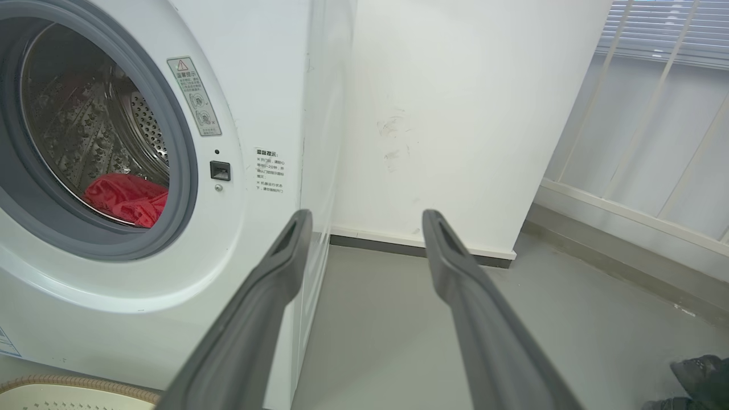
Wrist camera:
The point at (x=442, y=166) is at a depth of 92.3 centimeters.
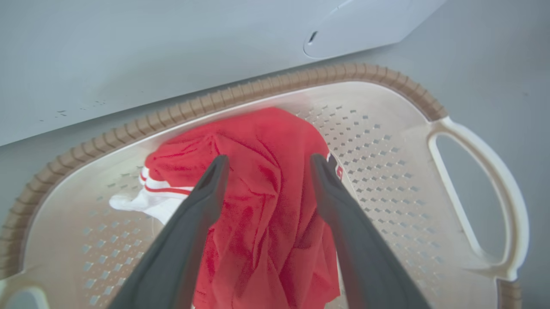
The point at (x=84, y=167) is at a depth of 12.8 centimeters.
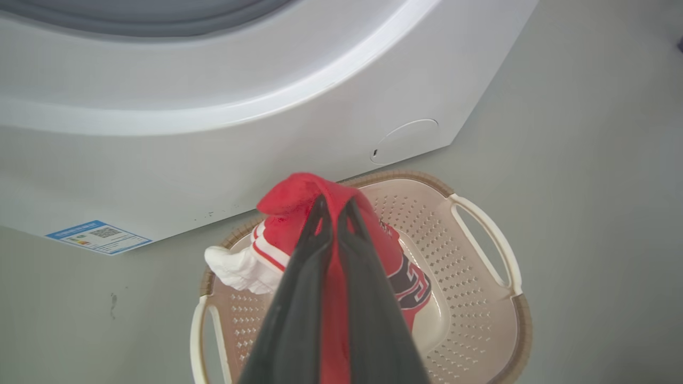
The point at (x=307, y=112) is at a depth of 26.8 centimeters.
